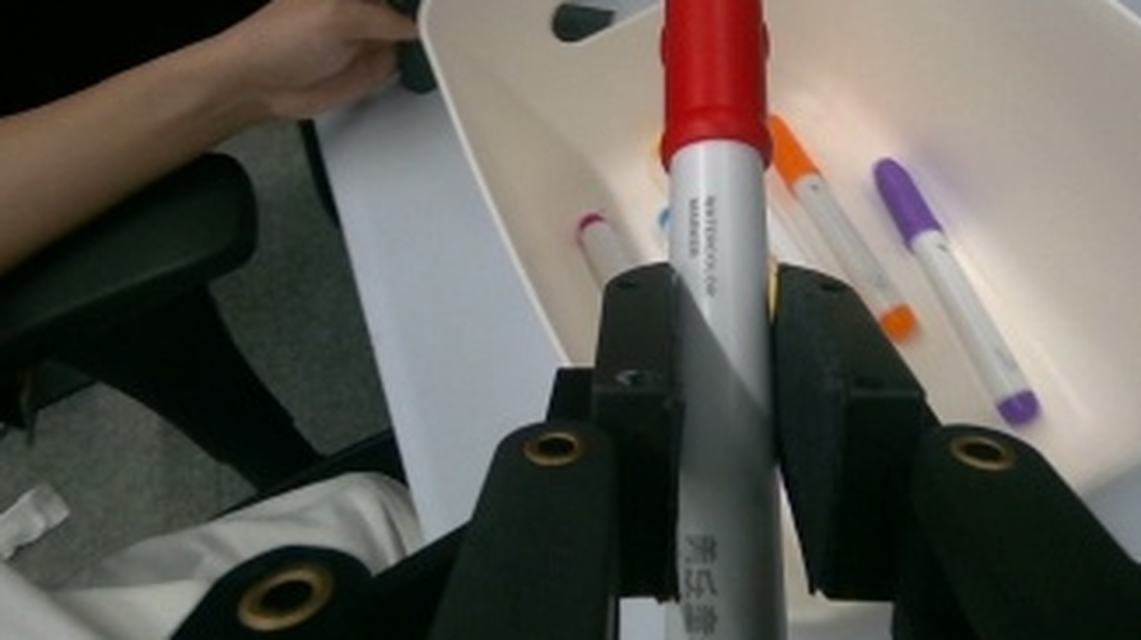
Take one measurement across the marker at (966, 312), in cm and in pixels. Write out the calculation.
Physical size: about 12.9 cm
Endpoints: (882, 160), (1028, 422)
Size in pixels = sqrt((1028 - 882)^2 + (422 - 160)^2) = 300 px
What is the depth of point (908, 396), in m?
0.07
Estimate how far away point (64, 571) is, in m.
1.09
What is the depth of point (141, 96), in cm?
38.4
